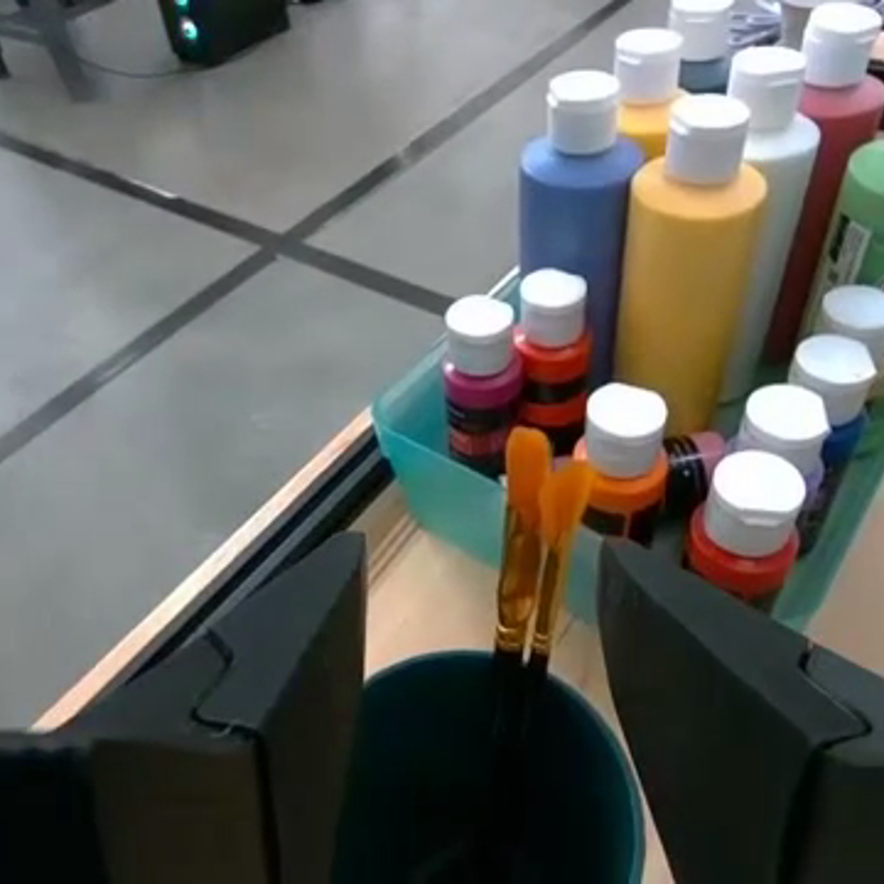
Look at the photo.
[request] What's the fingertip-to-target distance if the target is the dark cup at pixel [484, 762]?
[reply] 12.6 cm
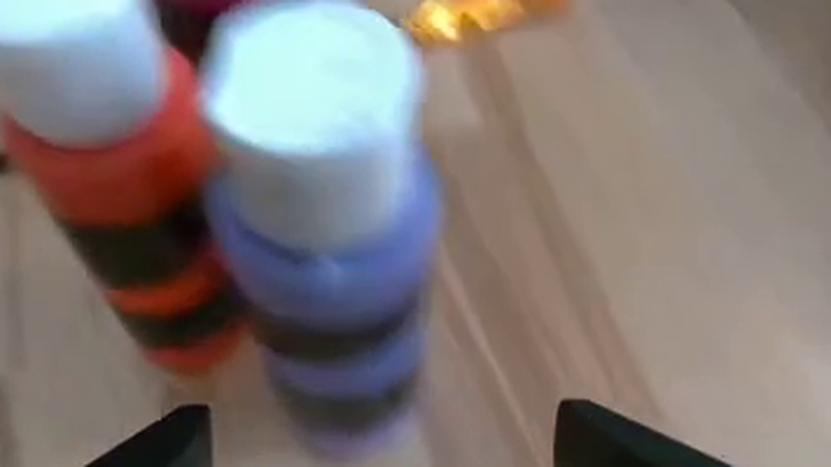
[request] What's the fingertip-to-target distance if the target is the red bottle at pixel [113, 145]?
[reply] 6.2 cm
